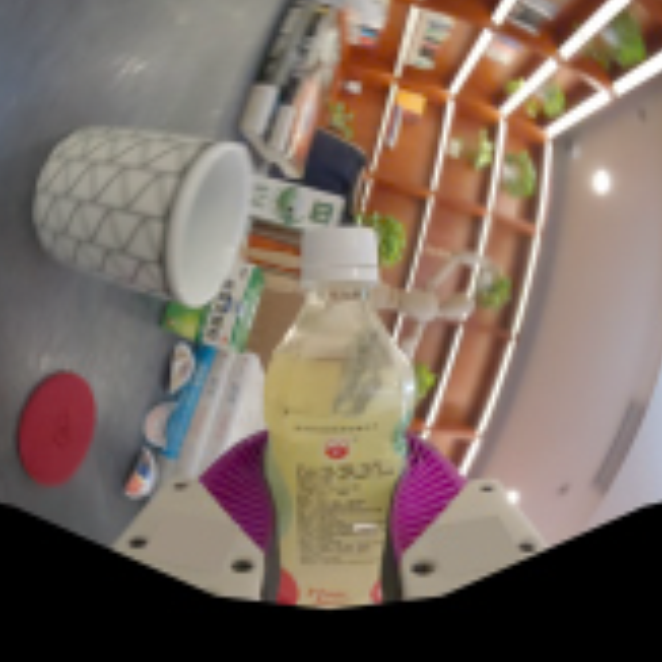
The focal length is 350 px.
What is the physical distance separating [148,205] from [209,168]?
0.090 feet

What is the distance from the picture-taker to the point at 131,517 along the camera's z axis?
0.996 ft

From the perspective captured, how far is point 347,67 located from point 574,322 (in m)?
2.375

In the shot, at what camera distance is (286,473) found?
0.361 feet

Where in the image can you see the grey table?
(58,18)

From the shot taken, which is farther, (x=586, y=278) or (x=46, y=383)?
(x=586, y=278)

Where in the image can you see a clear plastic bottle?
(339, 424)

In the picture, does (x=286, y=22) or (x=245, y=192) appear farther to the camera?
(x=286, y=22)

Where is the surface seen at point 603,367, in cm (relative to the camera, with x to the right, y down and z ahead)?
(152.4, 26.4, 154.7)

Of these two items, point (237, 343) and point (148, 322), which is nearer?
point (148, 322)

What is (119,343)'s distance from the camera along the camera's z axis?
240mm

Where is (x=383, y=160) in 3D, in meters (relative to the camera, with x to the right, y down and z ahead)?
(0.380, -1.204, 2.301)

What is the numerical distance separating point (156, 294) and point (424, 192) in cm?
237.6

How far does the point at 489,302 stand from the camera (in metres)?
2.286

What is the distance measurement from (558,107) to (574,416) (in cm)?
201.9

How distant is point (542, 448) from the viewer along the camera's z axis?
1904 mm

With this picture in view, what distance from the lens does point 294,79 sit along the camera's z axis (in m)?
0.342

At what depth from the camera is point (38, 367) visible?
0.148 m

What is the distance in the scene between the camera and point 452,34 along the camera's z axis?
154.5cm
